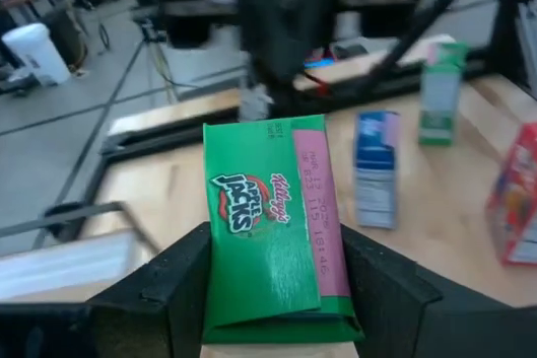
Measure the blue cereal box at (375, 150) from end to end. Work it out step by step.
Physical size: about 13.6 cm
Opposite edges: (374, 226), (376, 110)
Size in pixels = sqrt((376 - 374)^2 + (226 - 110)^2) = 116 px
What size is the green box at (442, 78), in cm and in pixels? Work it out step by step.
Physical size: about 13.5 cm
Opposite edges: (432, 144), (448, 42)
Size in pixels = sqrt((448 - 432)^2 + (144 - 42)^2) = 103 px
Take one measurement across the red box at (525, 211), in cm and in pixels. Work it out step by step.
Physical size: about 13.3 cm
Opposite edges: (525, 125), (525, 263)
Size in pixels = 263 - 125 = 138 px
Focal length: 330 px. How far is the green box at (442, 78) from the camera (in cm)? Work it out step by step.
Distance from the camera = focal length * physical size / size in pixels = 330 * 13.5 / 103 = 43.3 cm
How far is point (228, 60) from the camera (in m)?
3.01
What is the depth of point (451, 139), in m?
0.45
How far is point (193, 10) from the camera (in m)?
0.23
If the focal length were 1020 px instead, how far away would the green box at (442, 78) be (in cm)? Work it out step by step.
Distance from the camera = focal length * physical size / size in pixels = 1020 * 13.5 / 103 = 133.7 cm
